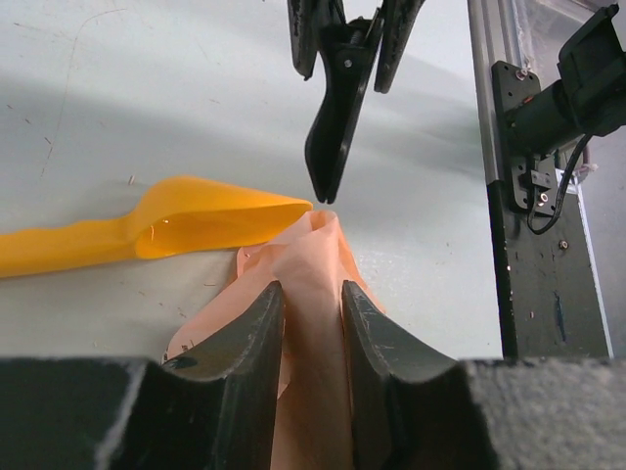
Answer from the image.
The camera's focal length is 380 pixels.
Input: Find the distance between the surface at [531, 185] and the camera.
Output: around 40.6 centimeters
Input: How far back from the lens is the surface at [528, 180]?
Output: around 40.7 centimeters
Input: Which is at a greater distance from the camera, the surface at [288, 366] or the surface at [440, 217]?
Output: the surface at [440, 217]
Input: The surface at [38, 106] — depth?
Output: around 27.4 centimeters
